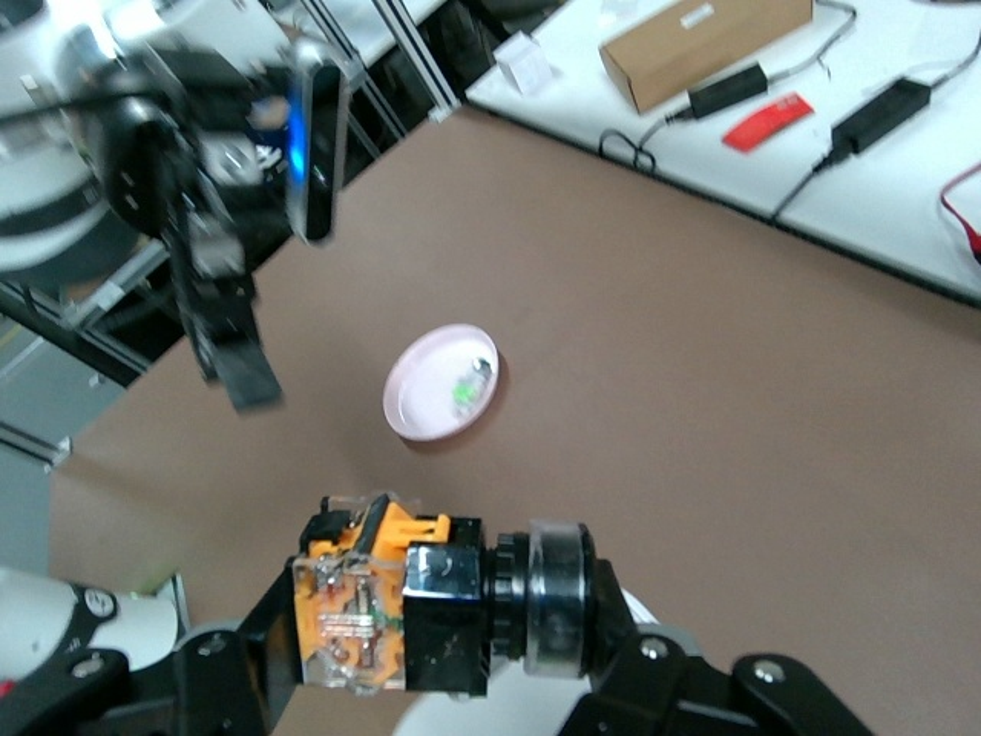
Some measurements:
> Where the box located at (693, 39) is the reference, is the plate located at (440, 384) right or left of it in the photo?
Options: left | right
left
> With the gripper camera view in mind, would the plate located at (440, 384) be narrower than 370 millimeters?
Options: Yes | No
Yes
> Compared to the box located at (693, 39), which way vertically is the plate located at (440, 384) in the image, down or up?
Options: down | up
down
